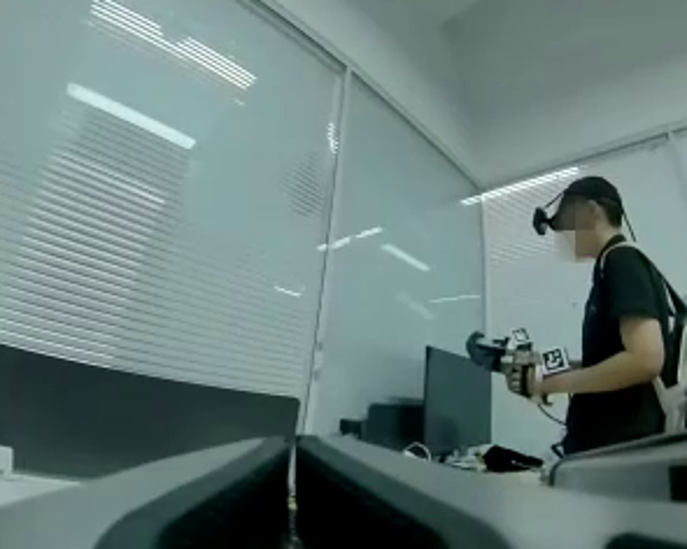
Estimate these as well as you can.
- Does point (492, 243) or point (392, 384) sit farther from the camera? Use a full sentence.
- Between point (492, 243) and point (392, 384), the one lying at greater depth is point (492, 243).
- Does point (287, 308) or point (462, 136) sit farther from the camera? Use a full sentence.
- Between point (287, 308) and point (462, 136), the one lying at greater depth is point (462, 136).
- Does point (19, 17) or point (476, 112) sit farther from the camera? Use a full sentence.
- Between point (19, 17) and point (476, 112), the one lying at greater depth is point (476, 112).
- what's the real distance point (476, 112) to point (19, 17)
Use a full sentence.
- A straight line from point (476, 112) to point (19, 17) would be 2.58 meters long.
